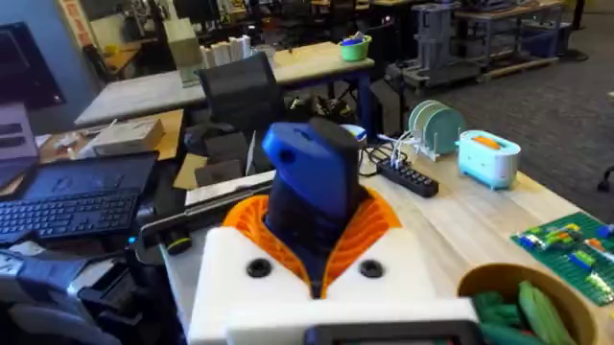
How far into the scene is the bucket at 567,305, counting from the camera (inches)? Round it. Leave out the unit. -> 17
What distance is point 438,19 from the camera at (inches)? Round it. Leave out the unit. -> 137
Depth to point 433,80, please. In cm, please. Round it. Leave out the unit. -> 352
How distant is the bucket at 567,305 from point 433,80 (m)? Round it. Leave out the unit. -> 3.38
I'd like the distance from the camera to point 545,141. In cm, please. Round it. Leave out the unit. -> 248
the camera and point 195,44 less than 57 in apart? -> Nope
